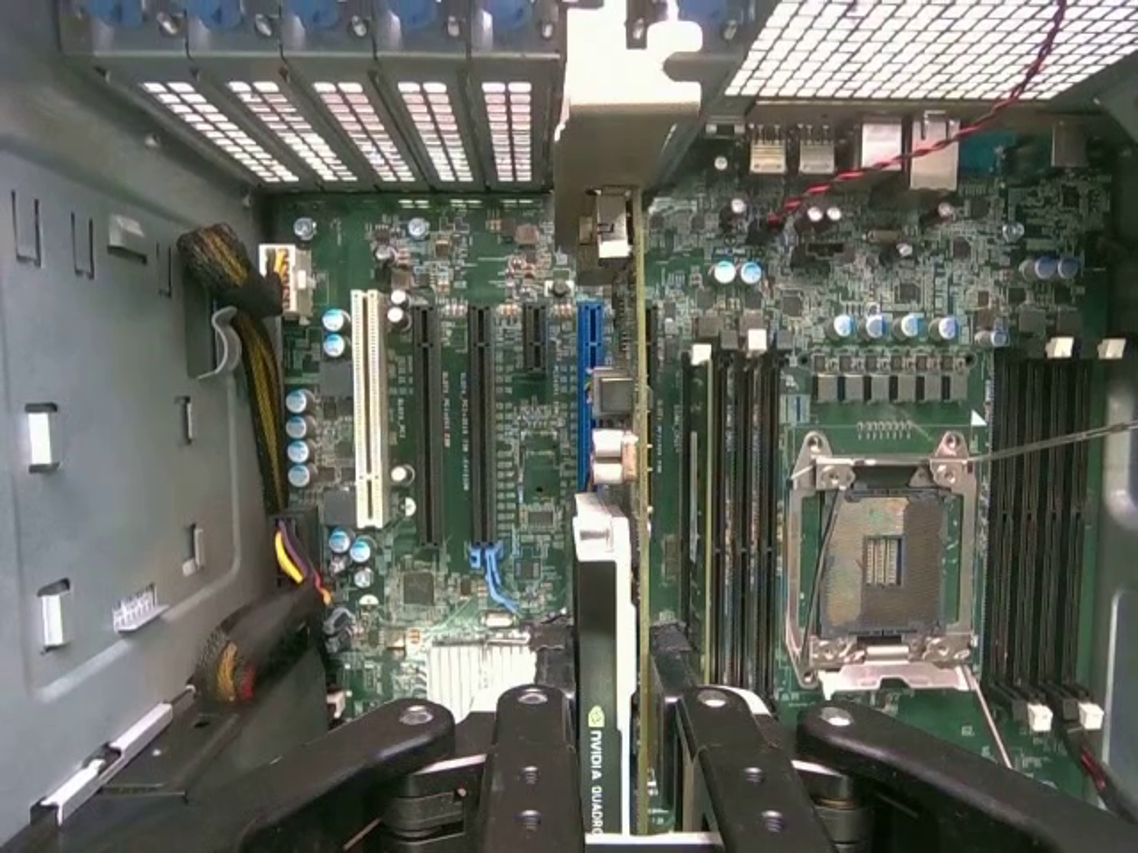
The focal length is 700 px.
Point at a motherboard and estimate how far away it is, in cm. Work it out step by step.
Location: (847, 345)
Edges: (289, 454), (1096, 481)
Size in the image = sqrt((1096 - 289)^2 + (481 - 454)^2) = 807 px
Actual size: about 31.5 cm
Distance from the camera = focal length * actual size / size in the image = 700 * 31.5 / 807 = 27.3 cm
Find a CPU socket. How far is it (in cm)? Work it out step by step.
Location: (882, 523)
Edges: (878, 687), (881, 454)
Size in the image = sqrt((881 - 878)^2 + (687 - 454)^2) = 233 px
Actual size: about 8.9 cm
Distance from the camera = focal length * actual size / size in the image = 700 * 8.9 / 233 = 26.7 cm
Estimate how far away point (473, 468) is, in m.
0.263
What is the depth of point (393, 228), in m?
0.259
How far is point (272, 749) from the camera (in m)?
0.199
